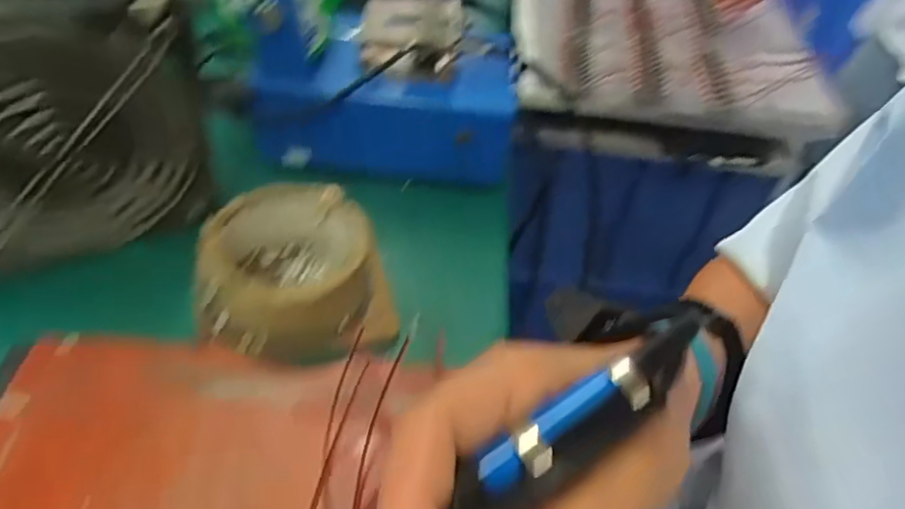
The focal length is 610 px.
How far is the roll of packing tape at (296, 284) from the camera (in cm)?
34.9
